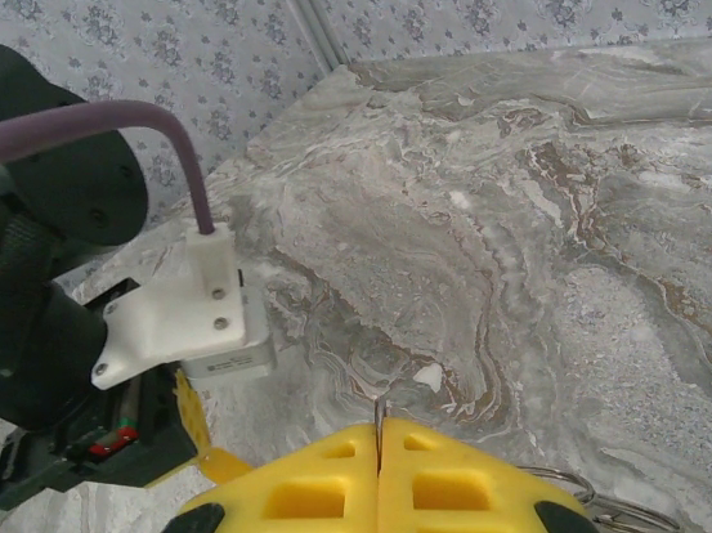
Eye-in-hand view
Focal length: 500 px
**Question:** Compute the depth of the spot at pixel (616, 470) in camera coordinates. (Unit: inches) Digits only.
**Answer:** 9.4

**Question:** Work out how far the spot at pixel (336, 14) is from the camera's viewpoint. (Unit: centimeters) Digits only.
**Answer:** 81.7

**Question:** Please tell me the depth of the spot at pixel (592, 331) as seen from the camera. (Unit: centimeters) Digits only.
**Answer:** 29.5

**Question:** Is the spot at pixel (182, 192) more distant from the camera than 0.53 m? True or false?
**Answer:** True

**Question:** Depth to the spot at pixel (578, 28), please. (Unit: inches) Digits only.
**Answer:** 22.0

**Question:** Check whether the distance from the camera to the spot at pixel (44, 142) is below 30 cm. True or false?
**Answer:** True

